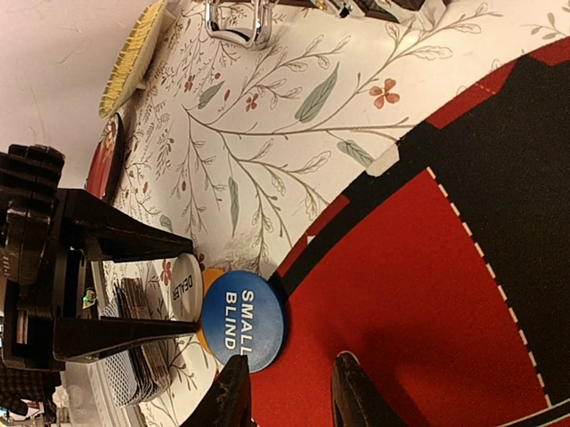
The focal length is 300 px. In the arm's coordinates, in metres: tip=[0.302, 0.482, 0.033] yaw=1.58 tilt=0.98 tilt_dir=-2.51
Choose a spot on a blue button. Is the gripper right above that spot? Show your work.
Blue button: at (242, 309)
Spot straight below the gripper: (324, 357)
Gap right in the picture ≈ -0.037 m
Gap up in the picture ≈ 0.019 m
Picture right, in the arm's axes = (cos(yaw), sin(yaw)) = (cos(1.58), sin(1.58)) = (-0.009, 1.000)
Picture up, in the arm's axes = (-sin(yaw), cos(yaw)) = (-1.000, -0.009)
Move = gap right * picture right + gap up * picture up = -0.037 * (-0.009, 1.000) + 0.019 * (-1.000, -0.009) = (-0.019, -0.037) m
Goal = tip + move = (0.302, 0.482) + (-0.019, -0.037) = (0.283, 0.445) m
Length of the move = sqrt((-0.019)^2 + (-0.037)^2) = 0.042 m
Lined up (within 0.02 m)? 0.042 >= 0.02, so no
